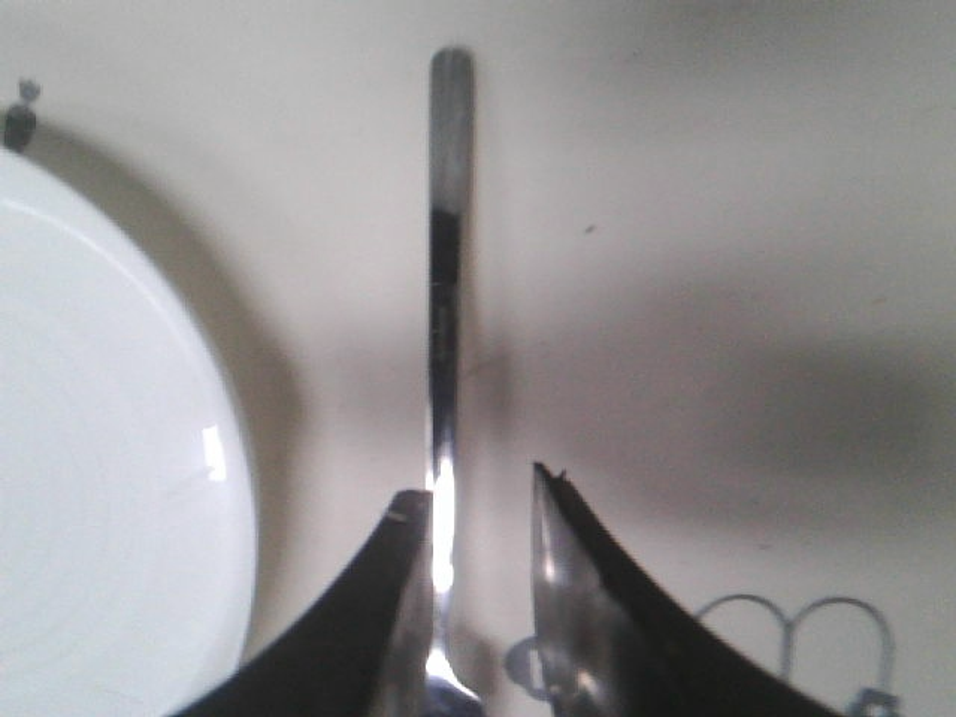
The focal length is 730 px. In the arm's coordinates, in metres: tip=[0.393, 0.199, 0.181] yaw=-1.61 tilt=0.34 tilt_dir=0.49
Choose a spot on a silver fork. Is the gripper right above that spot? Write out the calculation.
Silver fork: pixel (442, 389)
Where the gripper would land: (533, 459)
Gap right in the picture ≈ -0.022 m
Gap up in the picture ≈ 0.017 m
Picture right, in the arm's axes = (cos(yaw), sin(yaw)) = (cos(-1.61), sin(-1.61)) = (-0.039, -0.999)
Picture up, in the arm's axes = (-sin(yaw), cos(yaw)) = (0.999, -0.039)
Move = gap right × picture right + gap up × picture up = -0.022 × (-0.039, -0.999) + 0.017 × (0.999, -0.039) = (0.018, 0.021) m
New position = tip + move = (0.393, 0.199) + (0.018, 0.021) = (0.411, 0.220) m
Distance to move = √(0.018² + 0.021²) = 0.028 m
Lined up (within 0.02 m)? 0.028 ≥ 0.02, so no
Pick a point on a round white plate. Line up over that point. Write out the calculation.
Round white plate: pixel (127, 516)
Where the gripper would land: (533, 459)
Gap right in the picture ≈ -0.102 m
Gap up in the picture ≈ -0.014 m
Picture right, in the arm's axes = (cos(yaw), sin(yaw)) = (cos(-1.61), sin(-1.61)) = (-0.039, -0.999)
Picture up, in the arm's axes = (-sin(yaw), cos(yaw)) = (0.999, -0.039)
Move = gap right × picture right + gap up × picture up = -0.102 × (-0.039, -0.999) + (-0.014) × (0.999, -0.039) = (-0.010, 0.102) m
New position = tip + move = (0.393, 0.199) + (-0.010, 0.102) = (0.383, 0.301) m
Distance to move = √((-0.010)² + 0.102²) = 0.102 m
Lined up before the move (within 0.02 m)? 0.102 ≥ 0.02, so no
